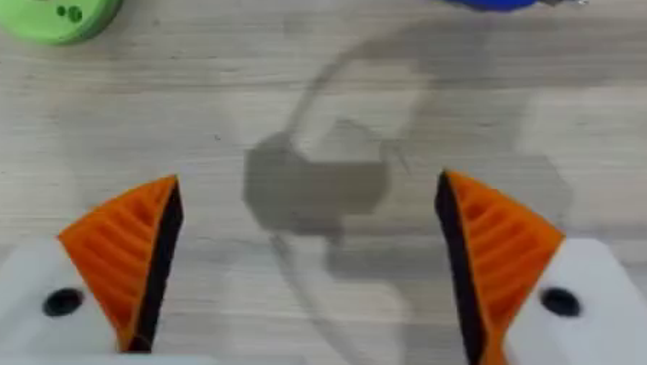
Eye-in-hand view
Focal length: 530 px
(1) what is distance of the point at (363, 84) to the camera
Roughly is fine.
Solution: 32 centimeters
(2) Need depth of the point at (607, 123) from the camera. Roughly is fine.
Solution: 31 centimeters
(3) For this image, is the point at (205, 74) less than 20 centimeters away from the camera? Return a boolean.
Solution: False
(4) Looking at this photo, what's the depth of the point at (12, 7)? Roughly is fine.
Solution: 31 centimeters
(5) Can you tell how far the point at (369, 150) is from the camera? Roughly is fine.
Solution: 32 centimeters
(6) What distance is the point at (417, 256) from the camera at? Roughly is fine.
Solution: 33 centimeters
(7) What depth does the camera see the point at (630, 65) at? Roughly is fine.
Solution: 30 centimeters
